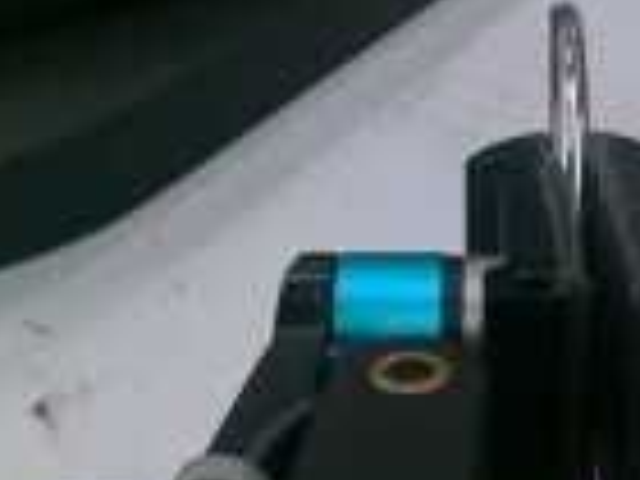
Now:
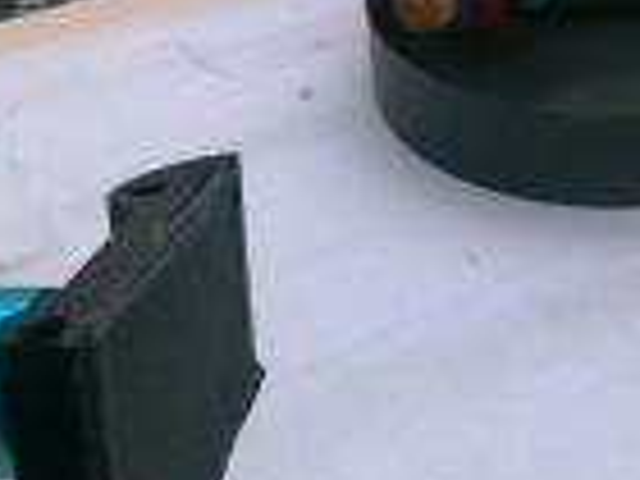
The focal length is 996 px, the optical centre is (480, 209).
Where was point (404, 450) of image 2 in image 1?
out of view
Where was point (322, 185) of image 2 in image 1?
out of view
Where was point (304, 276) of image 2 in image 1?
out of view
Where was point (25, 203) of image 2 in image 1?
out of view
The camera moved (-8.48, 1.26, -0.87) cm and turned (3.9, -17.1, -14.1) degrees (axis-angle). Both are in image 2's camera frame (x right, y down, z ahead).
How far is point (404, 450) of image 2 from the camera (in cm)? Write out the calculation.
Match in image 1: out of view, so can't triangulate
Depth by eye ≈ 21.0 cm
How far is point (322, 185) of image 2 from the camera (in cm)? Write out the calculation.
Match in image 1: out of view, so can't triangulate
Depth by eye ≈ 29.0 cm
